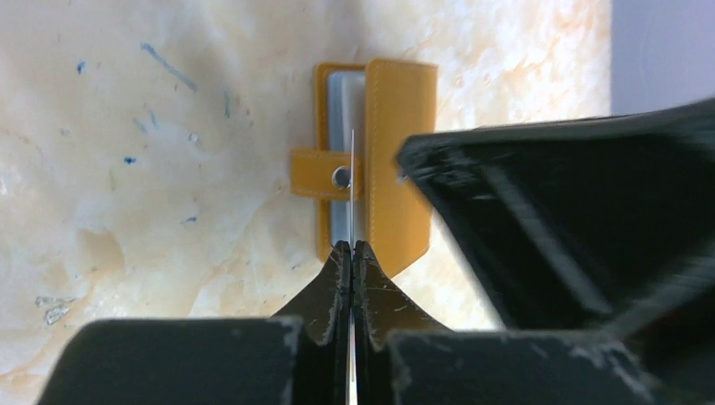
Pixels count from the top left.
Query: Does the spot at pixel 637,69 or the spot at pixel 621,216 sit farther from the camera?
Result: the spot at pixel 637,69
Query: Answer this for the image: the spot at pixel 258,228 closer to the camera than the spot at pixel 627,87?
Result: yes
Query: What's the straight distance from the spot at pixel 621,216 over to the spot at pixel 637,69?
Result: about 43.2 cm
Query: Guess how far the spot at pixel 58,256 is from the lens.
Result: about 14.3 cm
Query: What's the straight distance from the spot at pixel 606,145 over to the spot at pixel 628,390?
Result: about 7.6 cm
